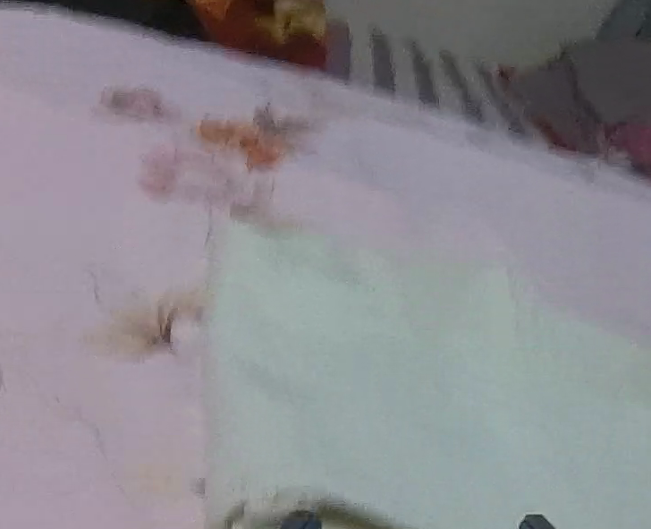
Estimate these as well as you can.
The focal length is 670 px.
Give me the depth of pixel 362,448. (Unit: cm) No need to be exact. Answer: 20 cm.
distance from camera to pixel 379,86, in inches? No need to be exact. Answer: 55 in.
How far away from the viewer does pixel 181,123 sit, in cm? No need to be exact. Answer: 36 cm.
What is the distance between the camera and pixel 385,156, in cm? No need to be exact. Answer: 41 cm.
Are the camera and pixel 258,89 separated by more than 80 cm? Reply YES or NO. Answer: NO.
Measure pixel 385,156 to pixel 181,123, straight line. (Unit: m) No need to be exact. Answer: 0.13 m.
